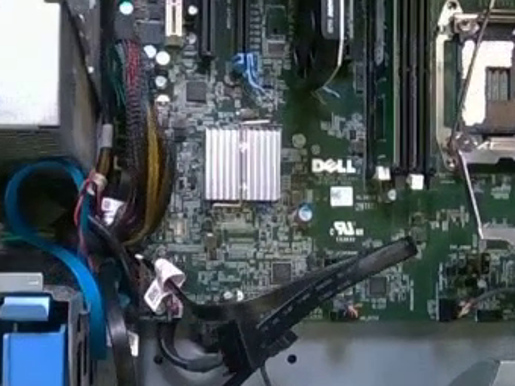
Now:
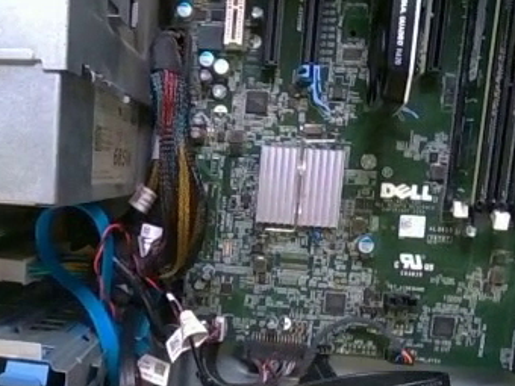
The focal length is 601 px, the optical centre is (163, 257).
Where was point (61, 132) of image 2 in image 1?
[61, 59]
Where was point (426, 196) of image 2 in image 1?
[350, 168]
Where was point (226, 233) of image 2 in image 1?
[176, 214]
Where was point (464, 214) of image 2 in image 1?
[387, 176]
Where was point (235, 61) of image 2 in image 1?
[174, 55]
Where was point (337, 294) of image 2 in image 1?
[282, 263]
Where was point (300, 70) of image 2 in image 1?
[235, 58]
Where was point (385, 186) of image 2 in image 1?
[315, 162]
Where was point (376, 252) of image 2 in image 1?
[313, 221]
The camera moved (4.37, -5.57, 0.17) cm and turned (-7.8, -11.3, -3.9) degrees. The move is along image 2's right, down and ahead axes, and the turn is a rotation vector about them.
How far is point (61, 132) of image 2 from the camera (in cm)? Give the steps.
Match in image 1: (61, 59)
Lens distortion: small
Corrected for the turn = (61, 59) rotated by (7.8, 11.3, 3.9) degrees = (195, -36)
Parallax in y = -36 - 132 = -168 px
Pixels from centre = -36 - 257 = -293 px
Depth = (focal length * move down - pixels from centre * move ahead) / parallax = (601 * (-5.57) - (-293) * 0.17) / (-168) = (-3347.57 - (-49.81)) / (-168) = -3297.76 / (-168) = 19.6 cm
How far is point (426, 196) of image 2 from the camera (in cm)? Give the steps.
Match in image 1: (350, 168)
Lens distortion: small
Corrected for the turn = (350, 168) rotated by (7.8, 11.3, 3.9) degrees = (508, 89)
Parallax in y = 89 - 196 = -107 px
Pixels from centre = 89 - 257 = -168 px
Depth = (focal length * move down - pixels from centre * move ahead) / parallax = (601 * (-5.57) - (-168) * 0.17) / (-107) = (-3347.57 - (-28.56)) / (-107) = -3319.01 / (-107) = 31.0 cm
